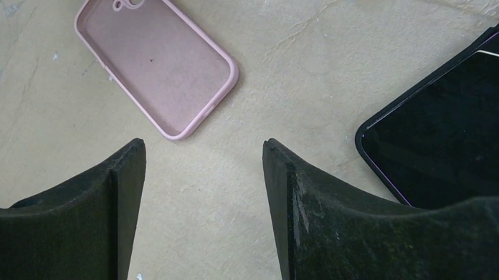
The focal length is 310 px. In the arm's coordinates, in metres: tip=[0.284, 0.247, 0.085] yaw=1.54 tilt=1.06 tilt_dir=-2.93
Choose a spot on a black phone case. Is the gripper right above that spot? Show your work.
Black phone case: pixel (481, 41)
Where the gripper would land: (248, 145)
Gap right in the image ≈ 0.131 m
Gap up in the image ≈ 0.053 m
Image right, in the arm's axes = (cos(yaw), sin(yaw)) = (cos(1.54), sin(1.54)) = (0.031, 1.000)
Image up, in the arm's axes = (-sin(yaw), cos(yaw)) = (-1.000, 0.031)
Move = gap right * image right + gap up * image up = 0.131 * (0.031, 1.000) + 0.053 * (-1.000, 0.031) = (-0.049, 0.133) m
Goal = tip + move = (0.284, 0.247) + (-0.049, 0.133) = (0.235, 0.380) m
Distance to move = sqrt((-0.049)^2 + 0.133^2) = 0.142 m
Lined up (within 0.02 m)? 0.142 >= 0.02, so no
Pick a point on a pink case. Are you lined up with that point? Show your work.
Pink case: pixel (173, 70)
Where the gripper would land: (248, 145)
Gap right in the image ≈ -0.058 m
Gap up in the image ≈ 0.058 m
Image right, in the arm's axes = (cos(yaw), sin(yaw)) = (cos(1.54), sin(1.54)) = (0.031, 1.000)
Image up, in the arm's axes = (-sin(yaw), cos(yaw)) = (-1.000, 0.031)
Move = gap right * image right + gap up * image up = -0.058 * (0.031, 1.000) + 0.058 * (-1.000, 0.031) = (-0.060, -0.056) m
Goal = tip + move = (0.284, 0.247) + (-0.060, -0.056) = (0.224, 0.191) m
Distance to move = sqrt((-0.060)^2 + (-0.056)^2) = 0.082 m
Lined up (within 0.02 m)? 0.082 >= 0.02, so no
